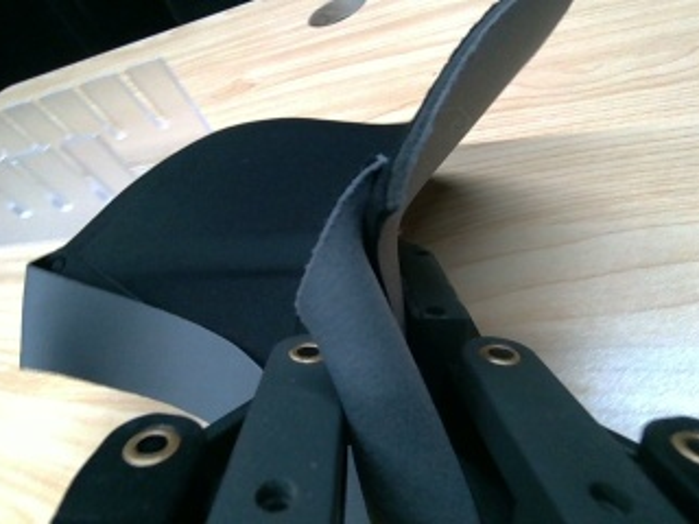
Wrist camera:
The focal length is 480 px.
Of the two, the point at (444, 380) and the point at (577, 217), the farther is the point at (577, 217).
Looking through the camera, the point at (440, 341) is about 8.3 cm away.
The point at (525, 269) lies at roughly 17.0 cm from the camera.
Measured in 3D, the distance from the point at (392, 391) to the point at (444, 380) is 1.9 cm.
